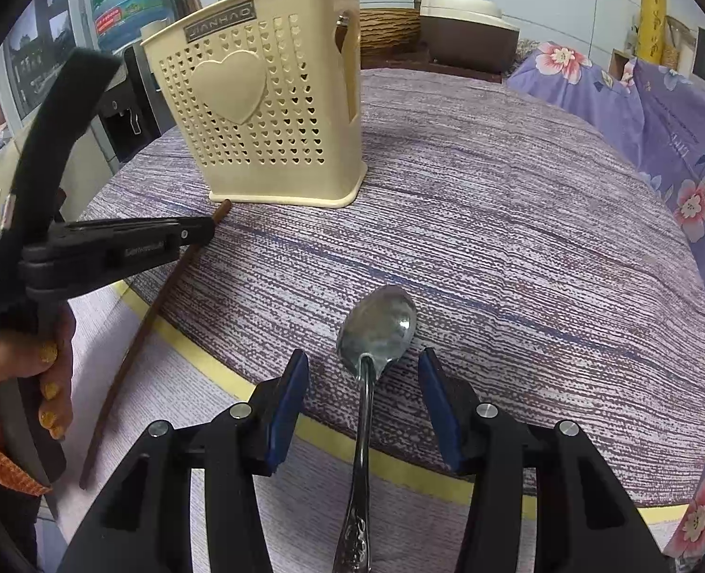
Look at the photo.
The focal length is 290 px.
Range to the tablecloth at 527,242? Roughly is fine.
16 cm from the camera.
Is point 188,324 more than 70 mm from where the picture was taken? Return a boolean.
true
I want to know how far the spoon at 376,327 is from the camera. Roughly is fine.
It's about 12 cm away.
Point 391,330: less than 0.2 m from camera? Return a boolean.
true
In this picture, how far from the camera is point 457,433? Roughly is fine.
Estimated at 7 cm.
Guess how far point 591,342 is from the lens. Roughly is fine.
About 12 cm from the camera.
